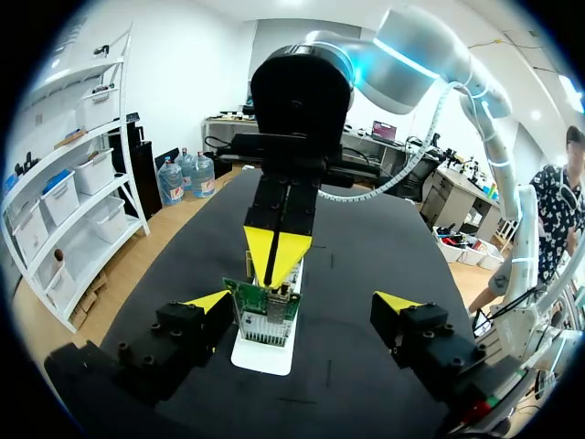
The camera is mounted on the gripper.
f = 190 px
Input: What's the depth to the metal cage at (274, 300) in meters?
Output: 0.142
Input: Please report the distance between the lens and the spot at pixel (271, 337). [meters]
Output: 0.188
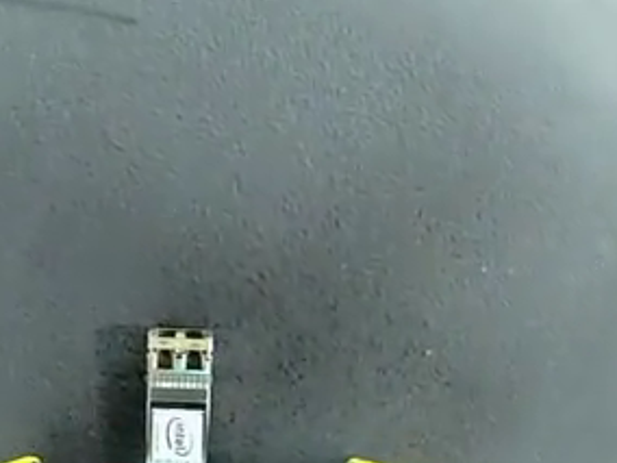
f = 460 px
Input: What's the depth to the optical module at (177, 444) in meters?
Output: 0.087
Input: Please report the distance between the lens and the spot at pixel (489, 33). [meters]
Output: 0.144
